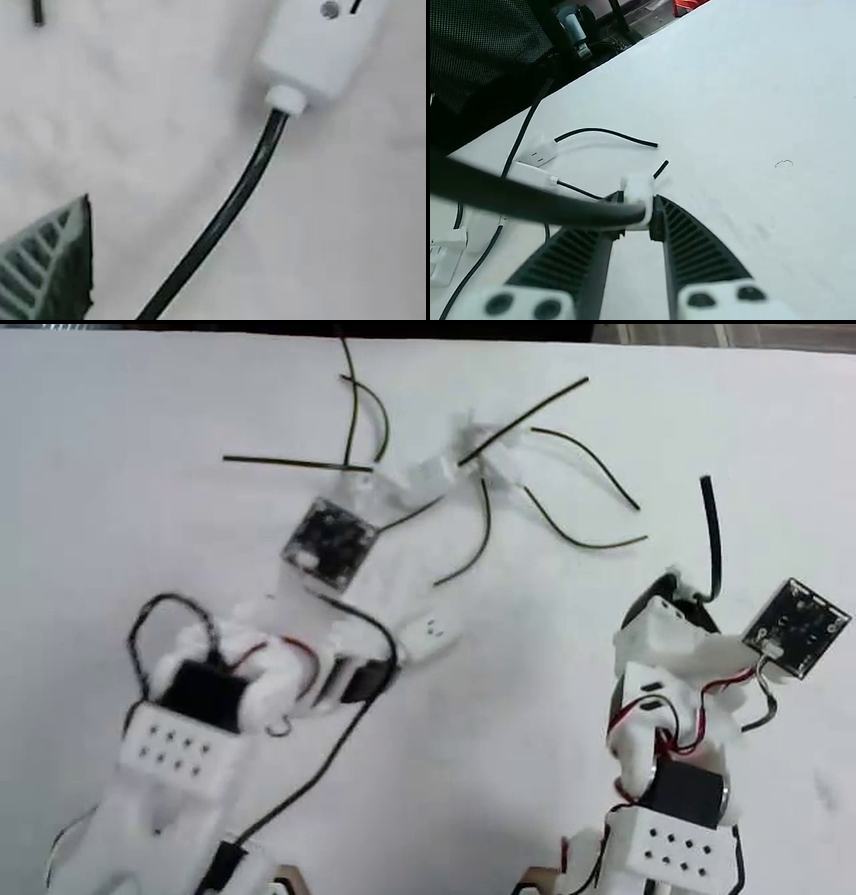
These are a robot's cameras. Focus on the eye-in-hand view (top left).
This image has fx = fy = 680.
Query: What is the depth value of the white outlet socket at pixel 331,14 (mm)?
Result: 223 millimetres.
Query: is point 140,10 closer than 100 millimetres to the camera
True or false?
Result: False.
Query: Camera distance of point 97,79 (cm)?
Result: 23.1 centimetres.
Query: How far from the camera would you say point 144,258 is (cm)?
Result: 22.3 centimetres.
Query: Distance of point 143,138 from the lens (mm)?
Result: 228 millimetres.
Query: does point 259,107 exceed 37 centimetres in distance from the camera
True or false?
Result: False.
